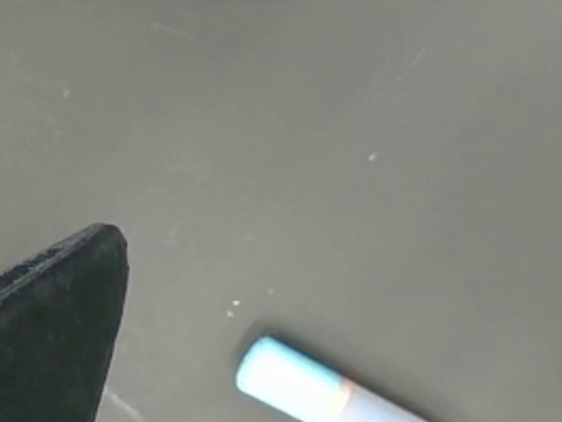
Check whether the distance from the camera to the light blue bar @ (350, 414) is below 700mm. Yep.
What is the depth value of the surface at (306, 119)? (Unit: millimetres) Close to 349mm.
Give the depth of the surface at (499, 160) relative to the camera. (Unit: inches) The camera is 14.5in from the surface at (499, 160).
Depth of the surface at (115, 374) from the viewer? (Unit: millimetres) It's about 355mm away.
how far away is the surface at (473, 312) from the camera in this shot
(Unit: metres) It's roughly 0.381m from the lens.
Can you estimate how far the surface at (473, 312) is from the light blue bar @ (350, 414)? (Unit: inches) I'd say 2.9in.
